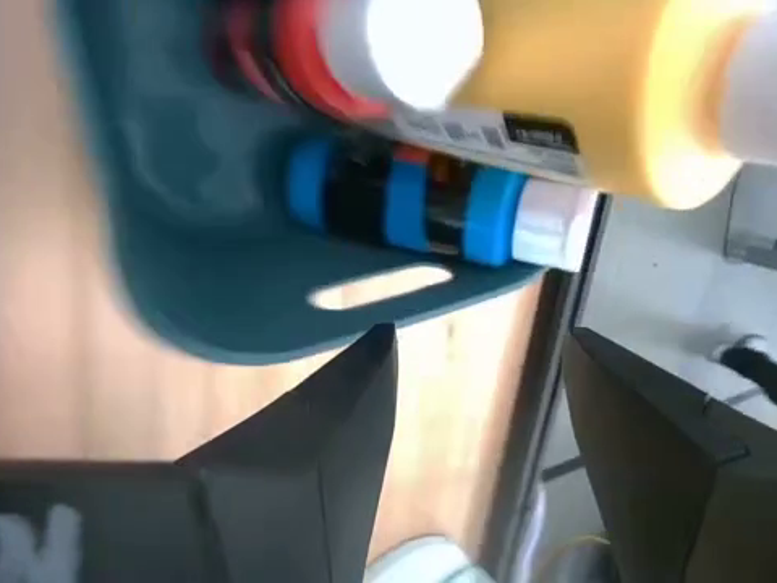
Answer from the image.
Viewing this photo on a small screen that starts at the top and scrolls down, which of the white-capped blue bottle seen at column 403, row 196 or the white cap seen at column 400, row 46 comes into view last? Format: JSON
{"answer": "the white-capped blue bottle"}
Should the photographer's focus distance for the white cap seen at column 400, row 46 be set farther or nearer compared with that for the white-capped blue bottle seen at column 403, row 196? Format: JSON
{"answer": "nearer"}
